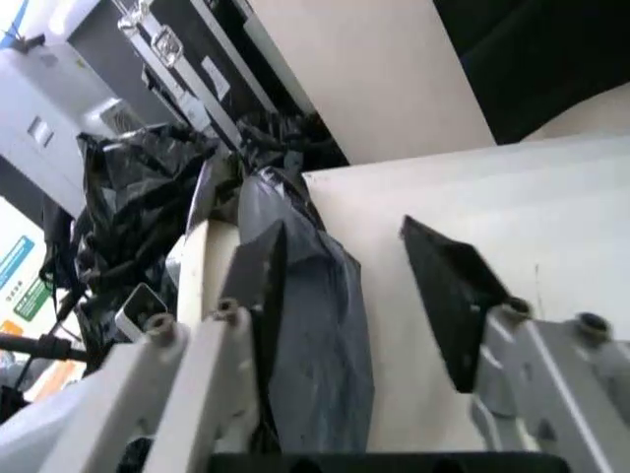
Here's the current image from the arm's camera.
Distance of the spot at pixel (x=20, y=125) from the lens? -> approximately 120.1cm
Distance of the spot at pixel (x=32, y=73) from the lens? -> approximately 121.2cm
Guess how far the spot at pixel (x=499, y=84) is from the lens. -> approximately 35.7cm
Say whether the spot at pixel (x=380, y=113) sits closer to the lens than the spot at pixel (x=114, y=218) does. -> yes
At what distance from the camera does the spot at pixel (x=409, y=60) appear? -> approximately 50.0cm
Could you estimate how far the spot at pixel (x=130, y=177) is from the camera? -> approximately 88.2cm
Could you work out the distance between the spot at pixel (x=20, y=125) and the spot at pixel (x=409, y=60)? -> approximately 144.1cm
